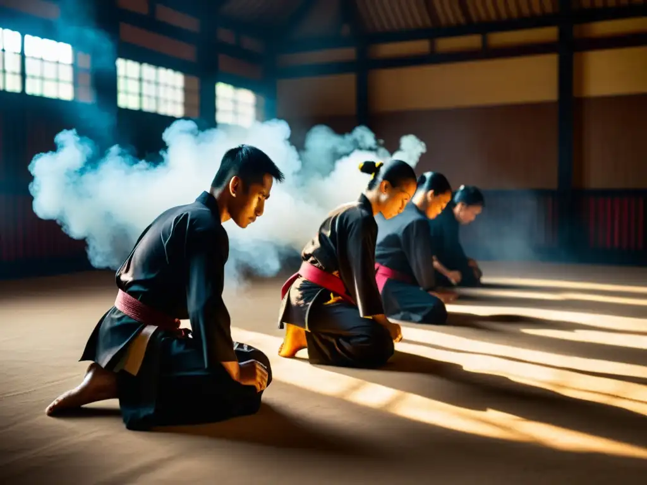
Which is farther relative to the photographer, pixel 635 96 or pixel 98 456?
pixel 635 96

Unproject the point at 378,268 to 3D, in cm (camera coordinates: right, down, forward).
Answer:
(36, 17, 436)

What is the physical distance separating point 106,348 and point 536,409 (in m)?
1.56

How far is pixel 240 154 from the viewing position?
2.27 metres

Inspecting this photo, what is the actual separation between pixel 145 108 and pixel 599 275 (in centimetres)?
561

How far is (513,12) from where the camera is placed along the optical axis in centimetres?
863

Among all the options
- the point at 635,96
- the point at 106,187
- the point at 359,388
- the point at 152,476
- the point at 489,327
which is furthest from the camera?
the point at 635,96

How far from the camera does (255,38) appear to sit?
9.88 metres

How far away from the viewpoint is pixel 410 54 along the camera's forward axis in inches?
369

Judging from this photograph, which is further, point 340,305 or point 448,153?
point 448,153

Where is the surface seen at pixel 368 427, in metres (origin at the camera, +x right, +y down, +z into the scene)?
(0.15, 0.63, 2.22)

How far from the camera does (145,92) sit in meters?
8.02

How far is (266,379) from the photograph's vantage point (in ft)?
7.53

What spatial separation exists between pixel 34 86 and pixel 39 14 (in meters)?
0.72

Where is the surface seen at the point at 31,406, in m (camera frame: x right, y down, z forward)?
(-1.08, 0.60, 2.41)

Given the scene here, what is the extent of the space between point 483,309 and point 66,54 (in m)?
5.09

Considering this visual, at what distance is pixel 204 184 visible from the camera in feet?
22.2

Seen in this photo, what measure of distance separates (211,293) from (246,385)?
0.41 meters

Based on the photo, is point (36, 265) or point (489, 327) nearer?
point (489, 327)

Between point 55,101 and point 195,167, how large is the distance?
5.40ft

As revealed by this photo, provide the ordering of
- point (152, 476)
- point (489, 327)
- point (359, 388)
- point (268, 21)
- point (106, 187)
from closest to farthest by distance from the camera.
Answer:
point (152, 476) → point (359, 388) → point (489, 327) → point (106, 187) → point (268, 21)

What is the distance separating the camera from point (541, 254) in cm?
862

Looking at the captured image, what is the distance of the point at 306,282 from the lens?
10.5 feet
